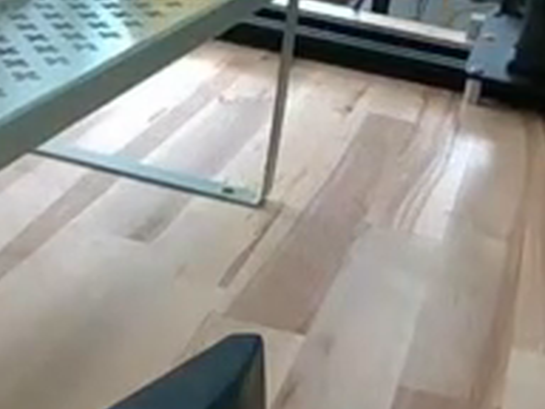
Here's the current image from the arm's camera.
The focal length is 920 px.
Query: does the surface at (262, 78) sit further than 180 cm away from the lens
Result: No.
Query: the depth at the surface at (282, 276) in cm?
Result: 46.6 cm.
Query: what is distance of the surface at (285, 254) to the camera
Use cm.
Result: 48.7 cm.
